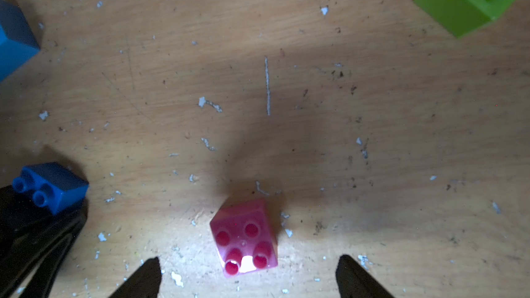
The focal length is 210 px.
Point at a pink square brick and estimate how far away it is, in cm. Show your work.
Pixel: (240, 226)
Edge pixels: (216, 245), (271, 231)
Apparent size = sqrt((271 - 216)**2 + (245 - 231)**2) = 57 px
True size ~ 3.0 cm
Distance = focal length * true size / apparent size = 210 * 3.0 / 57 = 11.1 cm
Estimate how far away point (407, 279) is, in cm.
12.2
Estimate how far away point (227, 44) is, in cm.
12.8
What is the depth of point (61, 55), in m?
0.143
